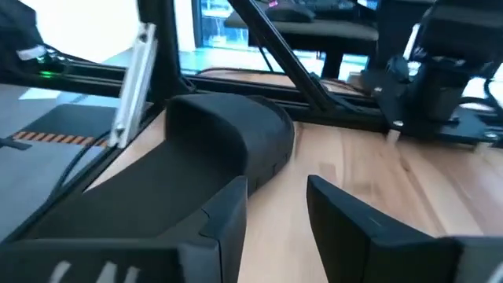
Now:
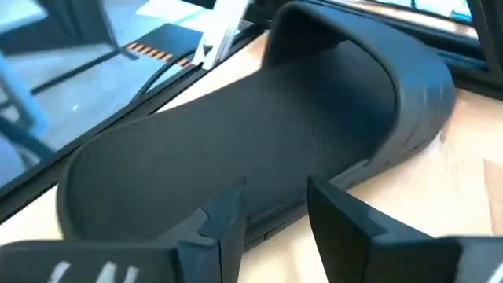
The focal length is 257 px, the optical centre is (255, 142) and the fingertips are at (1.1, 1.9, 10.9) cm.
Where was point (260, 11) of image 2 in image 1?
[157, 94]
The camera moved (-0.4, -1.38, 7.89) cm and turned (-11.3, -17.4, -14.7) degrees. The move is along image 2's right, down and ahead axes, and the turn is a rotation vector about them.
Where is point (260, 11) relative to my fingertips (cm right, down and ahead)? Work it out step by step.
In image 1: (157, 94)
Lens distortion: small, but there's too little parallax to triangulate reliably
Depth by eye ≈ 27.5 cm
Right of the camera ≈ 0.6 cm
Down from the camera ≈ -14.2 cm
From the fingertips = (right, down, depth) − fingertips = (0.6, -14.2, 27.5) − (1.1, 1.9, 10.9) = (-0.5, -16.1, 16.6) cm
Between the fingers? no
